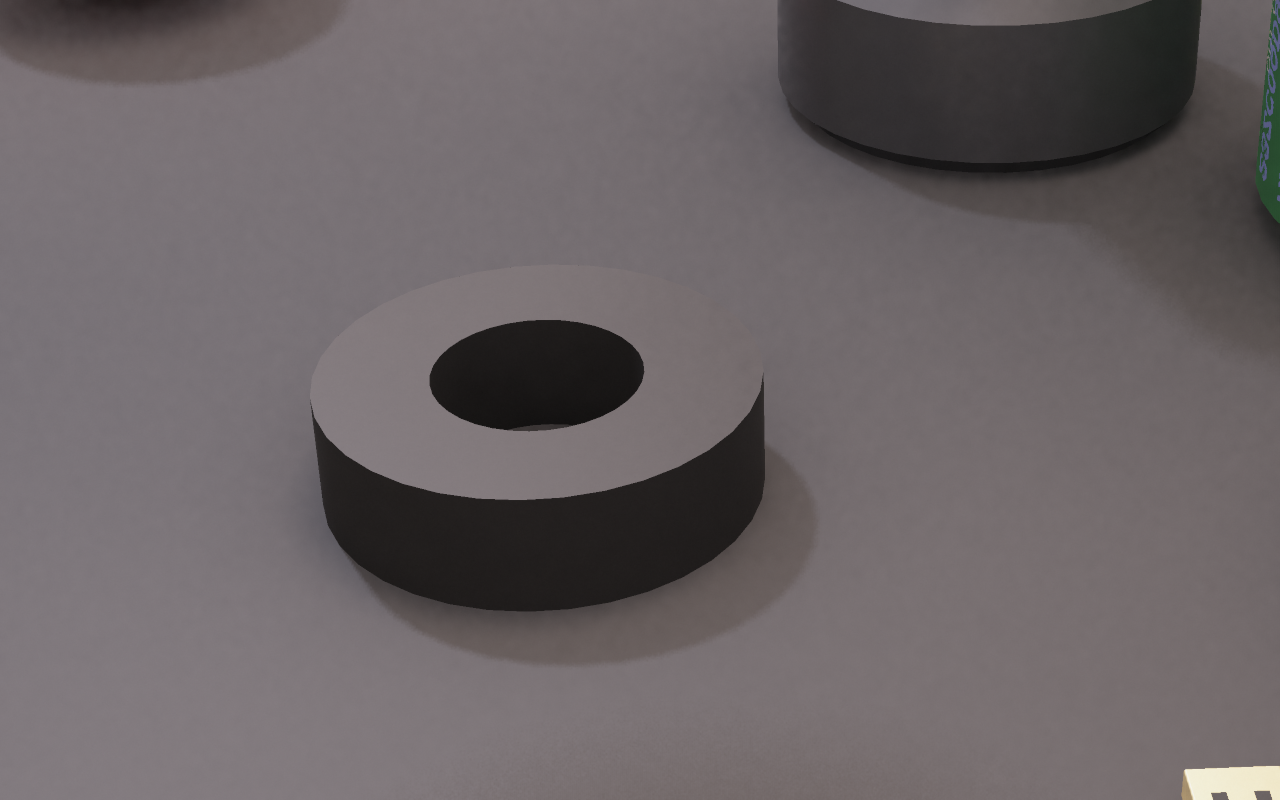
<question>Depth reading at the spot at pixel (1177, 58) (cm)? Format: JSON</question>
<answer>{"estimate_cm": 47.5}</answer>
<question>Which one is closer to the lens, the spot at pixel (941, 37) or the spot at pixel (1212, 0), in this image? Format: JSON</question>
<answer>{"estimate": "spot at pixel (941, 37)"}</answer>
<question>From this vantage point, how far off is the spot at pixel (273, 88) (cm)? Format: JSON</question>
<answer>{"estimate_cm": 51.8}</answer>
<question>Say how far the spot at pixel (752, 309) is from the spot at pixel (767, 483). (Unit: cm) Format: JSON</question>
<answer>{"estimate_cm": 5.3}</answer>
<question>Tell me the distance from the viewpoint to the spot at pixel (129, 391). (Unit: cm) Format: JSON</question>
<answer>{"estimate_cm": 41.9}</answer>
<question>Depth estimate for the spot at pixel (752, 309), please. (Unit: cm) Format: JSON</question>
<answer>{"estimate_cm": 43.4}</answer>
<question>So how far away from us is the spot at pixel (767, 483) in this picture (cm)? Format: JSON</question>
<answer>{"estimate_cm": 38.9}</answer>
